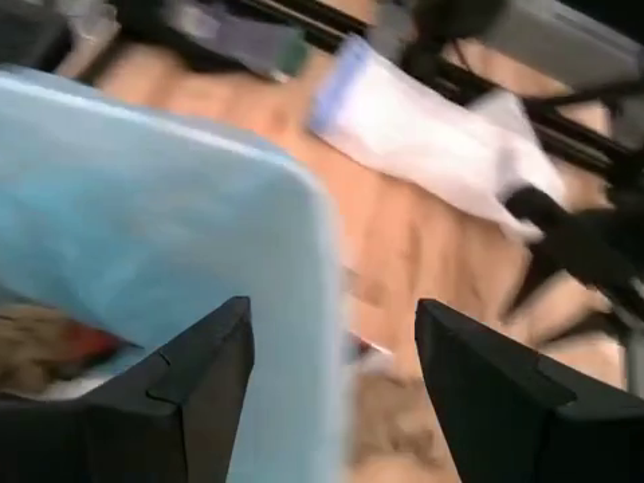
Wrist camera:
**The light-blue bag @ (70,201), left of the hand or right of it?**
My answer: left.

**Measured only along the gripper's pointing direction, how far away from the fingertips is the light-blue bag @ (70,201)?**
It's 9.7 cm.

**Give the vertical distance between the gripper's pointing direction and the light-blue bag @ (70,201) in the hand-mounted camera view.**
Go 0.7 cm up.

